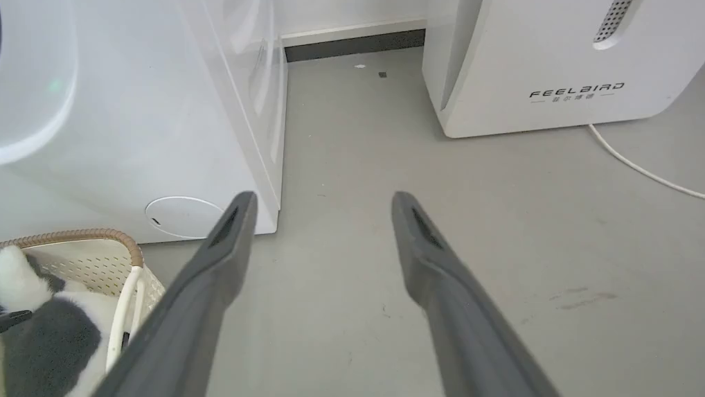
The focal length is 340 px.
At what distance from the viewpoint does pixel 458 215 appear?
55.9cm

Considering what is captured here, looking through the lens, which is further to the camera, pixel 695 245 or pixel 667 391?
pixel 695 245

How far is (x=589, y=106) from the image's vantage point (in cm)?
58.5

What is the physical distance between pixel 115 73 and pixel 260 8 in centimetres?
34.6

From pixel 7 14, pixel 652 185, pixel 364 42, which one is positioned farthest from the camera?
pixel 364 42

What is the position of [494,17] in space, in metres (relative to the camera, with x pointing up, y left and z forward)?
(0.226, -0.177, 0.431)

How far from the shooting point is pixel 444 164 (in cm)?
61.9

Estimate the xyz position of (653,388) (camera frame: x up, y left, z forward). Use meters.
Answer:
(-0.215, -0.339, 0.411)

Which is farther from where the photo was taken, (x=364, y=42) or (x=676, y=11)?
(x=364, y=42)

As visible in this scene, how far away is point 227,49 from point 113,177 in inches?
8.10

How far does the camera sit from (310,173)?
24.37 inches

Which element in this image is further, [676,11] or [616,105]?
[616,105]

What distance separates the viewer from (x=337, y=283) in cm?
49.8

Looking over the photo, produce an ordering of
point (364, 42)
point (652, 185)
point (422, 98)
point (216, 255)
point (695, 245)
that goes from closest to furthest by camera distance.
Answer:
point (216, 255) < point (695, 245) < point (652, 185) < point (422, 98) < point (364, 42)

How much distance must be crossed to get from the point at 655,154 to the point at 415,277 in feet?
2.321

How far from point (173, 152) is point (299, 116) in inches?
15.56

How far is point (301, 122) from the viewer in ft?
2.326

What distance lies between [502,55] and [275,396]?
534 mm

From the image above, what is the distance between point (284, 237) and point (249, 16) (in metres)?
0.332

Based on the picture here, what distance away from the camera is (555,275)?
1.624 feet

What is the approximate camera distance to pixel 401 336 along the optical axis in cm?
45.6

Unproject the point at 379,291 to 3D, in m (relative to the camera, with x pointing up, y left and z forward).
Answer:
(-0.129, -0.036, 0.490)

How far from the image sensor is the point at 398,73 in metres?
0.784
